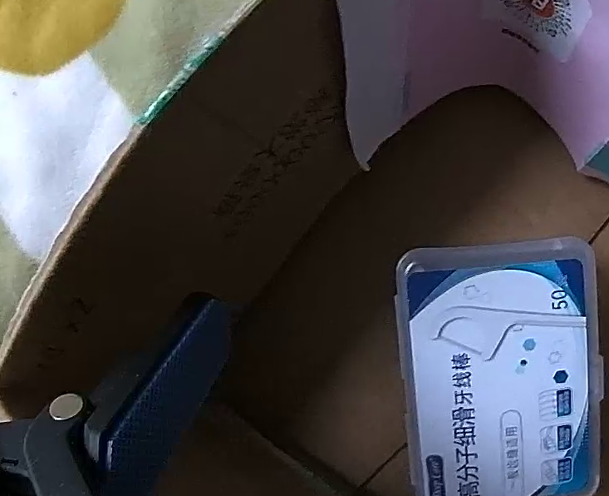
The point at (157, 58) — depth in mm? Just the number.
143

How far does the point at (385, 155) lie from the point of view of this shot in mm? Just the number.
154

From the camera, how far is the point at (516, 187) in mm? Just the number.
148

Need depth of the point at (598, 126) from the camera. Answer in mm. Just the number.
122

